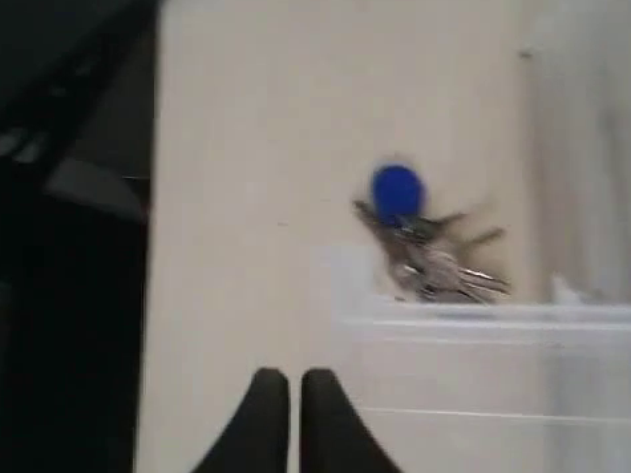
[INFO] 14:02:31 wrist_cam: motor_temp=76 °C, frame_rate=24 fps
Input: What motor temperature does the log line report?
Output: The log line reports a motor temperature of 76 °C.
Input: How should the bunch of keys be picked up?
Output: Grip the bunch firmly from above.
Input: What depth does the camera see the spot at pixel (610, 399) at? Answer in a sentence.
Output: Measured from the camera, the spot at pixel (610, 399) is 14.4 inches away.
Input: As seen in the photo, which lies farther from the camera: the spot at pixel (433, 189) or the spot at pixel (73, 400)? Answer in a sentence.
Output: Seen from the camera, of the spot at pixel (433, 189) and the spot at pixel (73, 400) the further one is the spot at pixel (433, 189).
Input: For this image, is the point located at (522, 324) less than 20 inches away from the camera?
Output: yes
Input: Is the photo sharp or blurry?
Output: The photo is blurry, with soft edges throughout.
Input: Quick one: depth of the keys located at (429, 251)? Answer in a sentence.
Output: In this image, the depth of the keys located at (429, 251) is roughly 15.0 inches.
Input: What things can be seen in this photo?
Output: A bunch of keys with a round blue fob, a pale surface, a clear or whitish plastic item, and black gripper fingers are in view.
